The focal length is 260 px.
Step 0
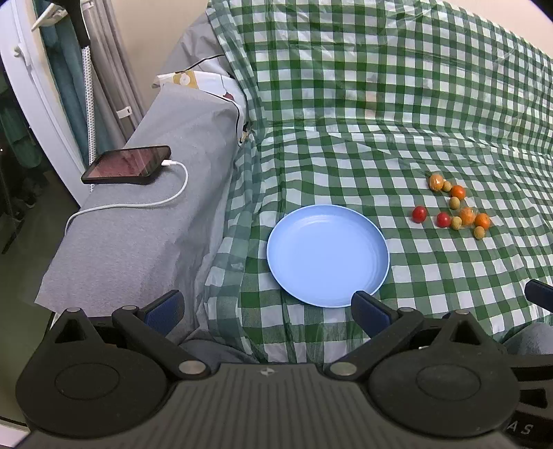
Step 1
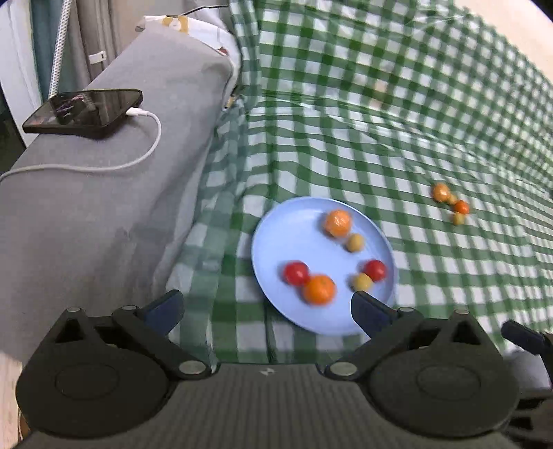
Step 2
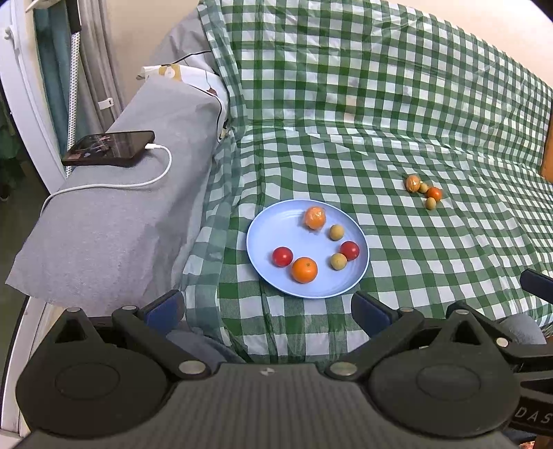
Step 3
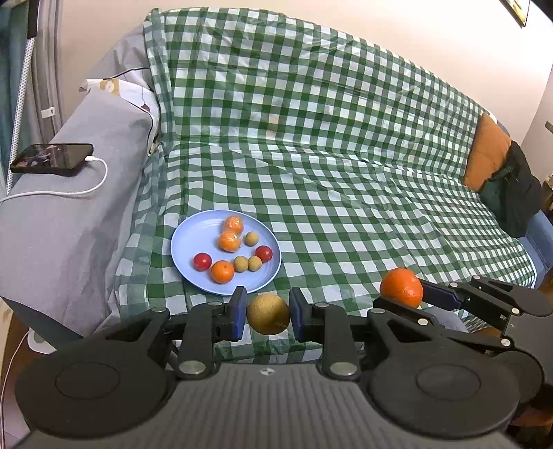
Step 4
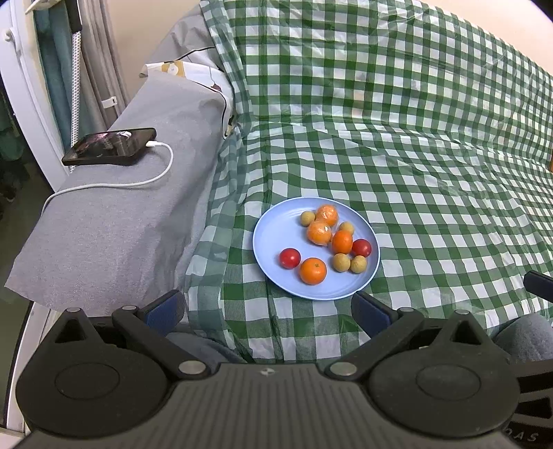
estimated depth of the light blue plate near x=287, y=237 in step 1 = 344 mm
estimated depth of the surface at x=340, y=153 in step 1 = 478 mm
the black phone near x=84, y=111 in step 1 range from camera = 195 mm
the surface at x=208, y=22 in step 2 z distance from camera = 502 mm
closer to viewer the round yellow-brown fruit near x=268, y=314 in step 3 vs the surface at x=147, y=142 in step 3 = the round yellow-brown fruit near x=268, y=314 in step 3
